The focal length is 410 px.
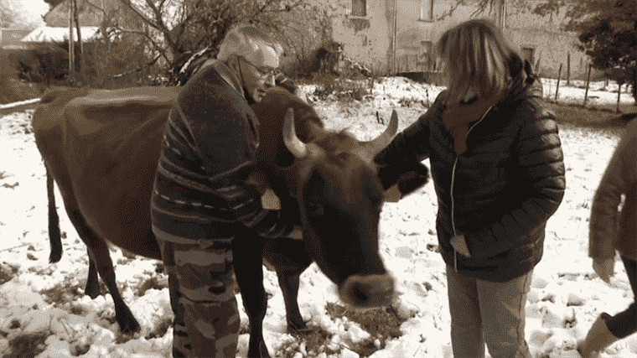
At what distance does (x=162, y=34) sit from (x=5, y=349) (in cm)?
857

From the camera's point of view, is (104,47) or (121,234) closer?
(121,234)

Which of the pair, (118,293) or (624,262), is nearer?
(624,262)

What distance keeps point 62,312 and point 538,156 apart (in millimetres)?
3807

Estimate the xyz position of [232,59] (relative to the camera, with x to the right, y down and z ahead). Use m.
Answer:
(-0.45, -0.62, 2.14)

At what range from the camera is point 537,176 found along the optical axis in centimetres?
174

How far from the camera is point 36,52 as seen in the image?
15.9 meters

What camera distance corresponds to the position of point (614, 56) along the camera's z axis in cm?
1103

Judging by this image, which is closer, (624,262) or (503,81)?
(503,81)

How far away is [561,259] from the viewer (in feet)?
14.0

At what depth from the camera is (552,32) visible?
21141 millimetres

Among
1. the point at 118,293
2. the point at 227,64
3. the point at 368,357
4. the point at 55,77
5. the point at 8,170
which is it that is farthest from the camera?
the point at 55,77

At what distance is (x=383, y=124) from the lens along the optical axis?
355 inches

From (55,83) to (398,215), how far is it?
1453 centimetres

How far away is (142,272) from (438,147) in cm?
343

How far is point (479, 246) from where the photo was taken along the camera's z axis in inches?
73.3

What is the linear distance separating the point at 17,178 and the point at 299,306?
616 cm

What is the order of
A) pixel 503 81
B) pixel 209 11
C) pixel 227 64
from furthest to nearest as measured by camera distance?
pixel 209 11 → pixel 227 64 → pixel 503 81

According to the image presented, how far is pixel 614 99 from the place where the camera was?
48.2ft

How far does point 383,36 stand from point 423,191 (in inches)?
564

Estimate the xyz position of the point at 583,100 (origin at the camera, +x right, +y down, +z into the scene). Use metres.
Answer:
(9.51, -2.82, 14.78)

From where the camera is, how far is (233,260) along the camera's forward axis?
246 cm

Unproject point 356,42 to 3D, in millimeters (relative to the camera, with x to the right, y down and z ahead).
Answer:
(1689, -6050, 18266)
